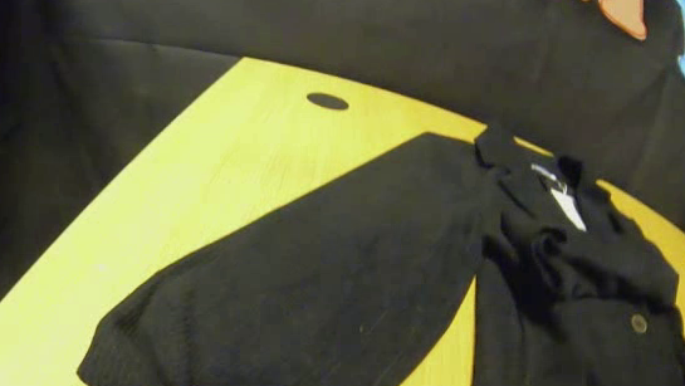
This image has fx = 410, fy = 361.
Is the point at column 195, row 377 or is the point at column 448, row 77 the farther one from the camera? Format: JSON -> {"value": "point at column 448, row 77"}
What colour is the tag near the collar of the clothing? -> The tag is white.
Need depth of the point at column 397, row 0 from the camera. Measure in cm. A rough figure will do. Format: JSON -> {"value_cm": 57}
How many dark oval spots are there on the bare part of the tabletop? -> Just one.
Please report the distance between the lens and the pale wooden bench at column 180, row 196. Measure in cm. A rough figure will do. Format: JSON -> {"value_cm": 23}
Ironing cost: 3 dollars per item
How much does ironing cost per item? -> Ironing costs 3 dollars per item.
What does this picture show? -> A black garment with a white tag lies spread out on a yellowish wooden tabletop, with a dark area behind it.
